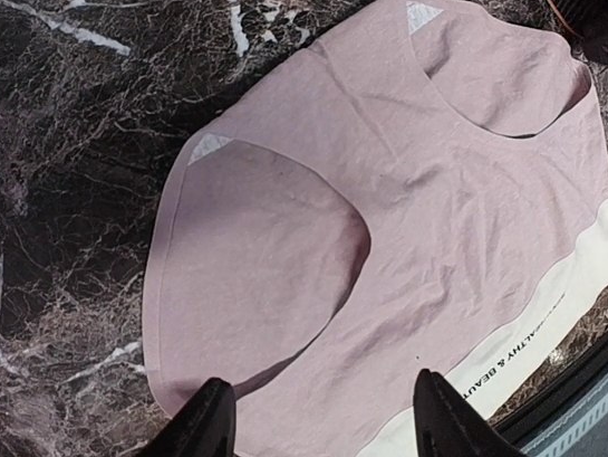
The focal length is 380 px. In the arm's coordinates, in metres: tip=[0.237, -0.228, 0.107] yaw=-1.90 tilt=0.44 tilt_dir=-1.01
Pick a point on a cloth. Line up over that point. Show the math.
Cloth: at (396, 211)
Spot straight below the gripper: (269, 287)
Gap right in the picture: about 0.068 m
Gap up in the picture: about 0.034 m
Picture right, in the arm's axes = (cos(yaw), sin(yaw)) = (cos(-1.90), sin(-1.90)) = (-0.323, -0.946)
Picture up, in the arm's axes = (-sin(yaw), cos(yaw)) = (0.946, -0.323)
Move = gap right * picture right + gap up * picture up = 0.068 * (-0.323, -0.946) + 0.034 * (0.946, -0.323) = (0.010, -0.075) m
Goal = tip + move = (0.237, -0.228) + (0.010, -0.075) = (0.247, -0.303) m
Length of the move = sqrt(0.010^2 + (-0.075)^2) = 0.076 m
Already lined up (within 0.02 m)? 0.076 >= 0.02, so no
